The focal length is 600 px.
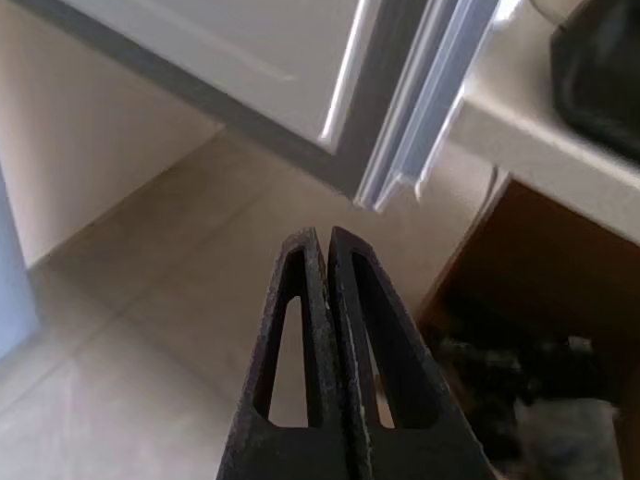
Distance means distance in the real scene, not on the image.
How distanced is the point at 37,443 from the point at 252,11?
3.021 ft

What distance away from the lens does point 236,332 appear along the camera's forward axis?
1.23 meters

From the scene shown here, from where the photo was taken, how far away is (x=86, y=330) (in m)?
1.16

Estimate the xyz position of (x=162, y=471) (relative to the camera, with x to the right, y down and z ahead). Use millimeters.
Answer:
(-280, 409, 1013)

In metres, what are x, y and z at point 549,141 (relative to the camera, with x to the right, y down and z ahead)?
(0.158, -0.068, 0.429)

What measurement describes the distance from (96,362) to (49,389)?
0.10 metres

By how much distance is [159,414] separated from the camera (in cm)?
107.7

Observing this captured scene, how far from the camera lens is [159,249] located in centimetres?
132.4

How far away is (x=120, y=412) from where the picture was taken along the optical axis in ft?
3.49

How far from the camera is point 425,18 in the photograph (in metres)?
0.37

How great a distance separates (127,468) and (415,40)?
0.91 m

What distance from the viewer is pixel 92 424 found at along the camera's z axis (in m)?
1.04

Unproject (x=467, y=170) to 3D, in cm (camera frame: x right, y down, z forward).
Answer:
(41.6, -19.6, 174.6)

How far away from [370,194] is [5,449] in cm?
88.4

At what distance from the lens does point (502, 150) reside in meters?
0.44

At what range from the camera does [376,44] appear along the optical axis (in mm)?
383

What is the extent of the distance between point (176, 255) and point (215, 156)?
0.34m
